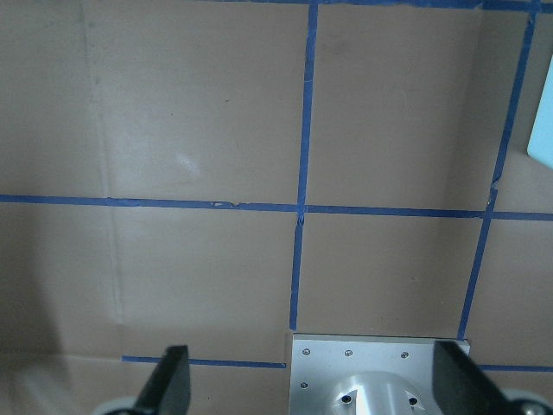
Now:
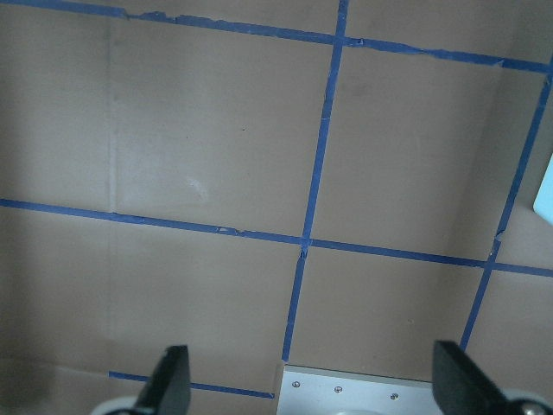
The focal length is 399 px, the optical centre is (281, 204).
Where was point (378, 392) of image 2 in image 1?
[388, 352]
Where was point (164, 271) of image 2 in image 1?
[165, 252]
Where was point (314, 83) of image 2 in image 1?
[294, 45]
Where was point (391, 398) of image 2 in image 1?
[402, 356]
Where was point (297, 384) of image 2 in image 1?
[307, 351]
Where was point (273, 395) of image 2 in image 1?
[285, 364]
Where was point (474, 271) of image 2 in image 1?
[473, 222]
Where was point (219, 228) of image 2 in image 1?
[213, 203]
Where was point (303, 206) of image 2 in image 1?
[295, 172]
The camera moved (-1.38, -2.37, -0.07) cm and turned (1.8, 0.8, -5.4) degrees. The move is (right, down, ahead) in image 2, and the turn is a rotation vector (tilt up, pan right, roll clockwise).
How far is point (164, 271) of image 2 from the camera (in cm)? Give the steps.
Same point in image 1: (165, 252)
Lens distortion: small
Without the rotation = (165, 252) rotated by (-1.8, -0.8, 5.4) degrees = (154, 253)
Shift in y = 253 − 271 = -18 px
Pixels from centre = 253 − 204 = 49 px
Depth = (focal length × move down − pixels from centre × move ahead) ÷ shift = (399 × (-2.37) − 49 × (-0.07)) ÷ (-18) = (-945.63 − (-3.43)) ÷ (-18) = -942.2 ÷ (-18) = 52.3 cm
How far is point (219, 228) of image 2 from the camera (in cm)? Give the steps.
Same point in image 1: (213, 203)
Lens distortion: small
Without the rotation = (213, 203) rotated by (-1.8, -0.8, 5.4) degrees = (207, 209)
Shift in y = 209 − 228 = -19 px
Pixels from centre = 209 − 204 = 5 px
Depth = (focal length × move down − pixels from centre × move ahead) ÷ shift = (399 × (-2.37) − 5 × (-0.07)) ÷ (-19) = (-945.63 − (-0.35)) ÷ (-19) = -945.28 ÷ (-19) = 49.8 cm
